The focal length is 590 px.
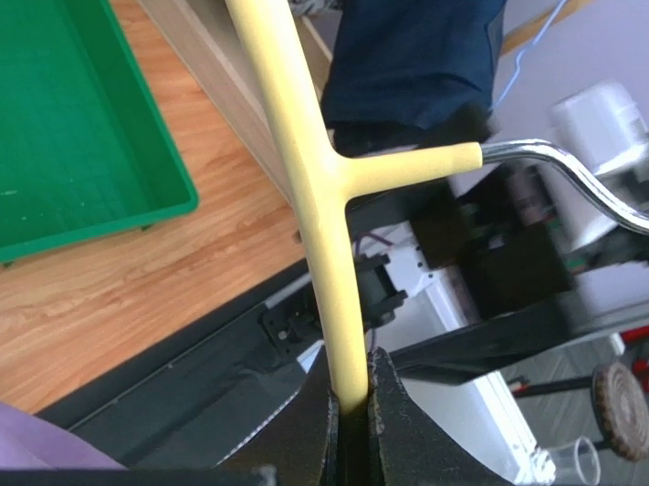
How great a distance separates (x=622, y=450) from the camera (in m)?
1.74

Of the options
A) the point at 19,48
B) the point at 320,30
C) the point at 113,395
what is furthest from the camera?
the point at 320,30

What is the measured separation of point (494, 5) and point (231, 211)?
39.6cm

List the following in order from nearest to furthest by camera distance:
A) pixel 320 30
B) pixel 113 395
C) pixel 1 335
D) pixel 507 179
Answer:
pixel 507 179 → pixel 1 335 → pixel 113 395 → pixel 320 30

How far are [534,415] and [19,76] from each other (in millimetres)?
2657

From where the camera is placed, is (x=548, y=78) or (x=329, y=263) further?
(x=548, y=78)

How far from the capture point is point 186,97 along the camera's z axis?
31.03 inches

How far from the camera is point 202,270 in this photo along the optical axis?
70.8cm

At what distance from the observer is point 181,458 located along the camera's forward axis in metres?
0.60

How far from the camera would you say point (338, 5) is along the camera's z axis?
0.83 metres

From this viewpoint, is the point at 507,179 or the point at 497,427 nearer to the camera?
the point at 507,179

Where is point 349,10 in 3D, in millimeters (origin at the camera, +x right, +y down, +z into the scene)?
(34, -304, 796)

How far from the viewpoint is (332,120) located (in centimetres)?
74.5

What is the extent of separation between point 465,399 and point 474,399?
2.6 centimetres

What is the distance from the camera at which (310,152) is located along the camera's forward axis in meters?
0.09

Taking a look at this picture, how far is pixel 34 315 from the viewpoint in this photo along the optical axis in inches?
22.07

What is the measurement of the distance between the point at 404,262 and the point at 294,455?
2.051 feet

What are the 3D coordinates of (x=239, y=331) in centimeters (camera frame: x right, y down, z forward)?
(-10.0, 10.7, 70.9)

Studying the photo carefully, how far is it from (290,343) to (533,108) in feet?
1.59

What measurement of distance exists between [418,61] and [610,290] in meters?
0.47

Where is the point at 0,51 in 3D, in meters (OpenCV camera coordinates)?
(-0.327, -0.193, 0.630)

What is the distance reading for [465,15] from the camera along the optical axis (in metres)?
0.67

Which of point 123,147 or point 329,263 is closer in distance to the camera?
point 329,263
